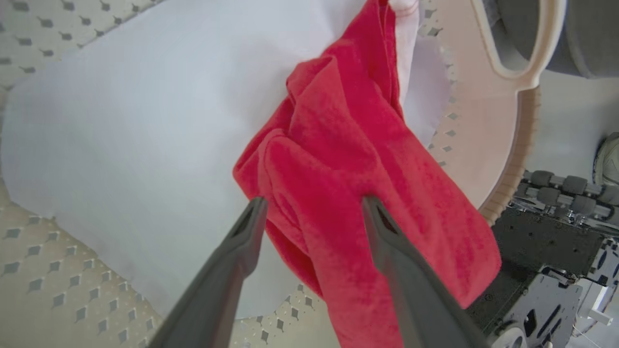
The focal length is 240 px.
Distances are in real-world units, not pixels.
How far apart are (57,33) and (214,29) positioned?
0.286 ft

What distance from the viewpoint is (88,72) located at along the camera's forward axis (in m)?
0.139

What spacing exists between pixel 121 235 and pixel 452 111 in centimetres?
26.7

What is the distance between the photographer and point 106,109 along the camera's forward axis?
151mm

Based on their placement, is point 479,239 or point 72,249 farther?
point 72,249

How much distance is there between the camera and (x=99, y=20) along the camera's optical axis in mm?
125

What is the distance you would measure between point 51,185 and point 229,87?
14.1 centimetres

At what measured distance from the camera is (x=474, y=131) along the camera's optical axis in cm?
16.1

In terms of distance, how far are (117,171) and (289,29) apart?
163 mm

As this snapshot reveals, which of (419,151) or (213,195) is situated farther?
(213,195)

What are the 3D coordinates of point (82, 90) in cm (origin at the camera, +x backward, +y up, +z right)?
(-14.1, 6.1, -14.4)

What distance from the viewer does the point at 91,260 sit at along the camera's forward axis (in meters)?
0.169

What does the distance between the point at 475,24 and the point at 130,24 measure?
212 millimetres

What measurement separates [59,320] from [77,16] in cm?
16.7

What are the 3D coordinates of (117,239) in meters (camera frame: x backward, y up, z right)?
(-0.176, -0.041, -0.149)

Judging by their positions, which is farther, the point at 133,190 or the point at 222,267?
the point at 133,190

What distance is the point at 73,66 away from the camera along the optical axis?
0.132 m

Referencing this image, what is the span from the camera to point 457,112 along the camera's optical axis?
16.7cm

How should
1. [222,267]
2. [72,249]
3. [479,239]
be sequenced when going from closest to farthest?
[222,267] → [479,239] → [72,249]

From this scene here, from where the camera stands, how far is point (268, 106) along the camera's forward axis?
181 mm

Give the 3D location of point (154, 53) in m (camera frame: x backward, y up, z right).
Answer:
(-0.153, 0.089, -0.104)

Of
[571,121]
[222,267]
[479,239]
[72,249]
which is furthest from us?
[571,121]

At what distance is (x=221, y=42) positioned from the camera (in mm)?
165
